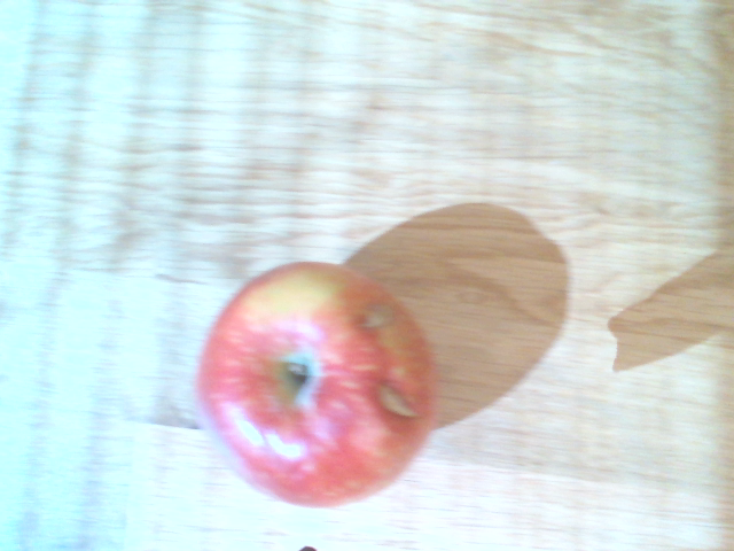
1. Which is farther away in this picture, the point at column 624, row 109 or the point at column 276, row 320?
the point at column 624, row 109
2. What distance is there between the point at column 673, row 528 and the point at column 276, row 320? Report lengths in millimetres.
about 155mm
3. Give the depth of the point at column 557, row 140 relative to the camera. Report lengths in millimetres.
about 253mm
4. How far is the point at column 713, row 286 from the point at column 124, row 506? Report lengths in millimetres.
about 217mm
5. camera to the point at column 124, row 506 distance pls
Report lengths in millimetres.
about 237mm
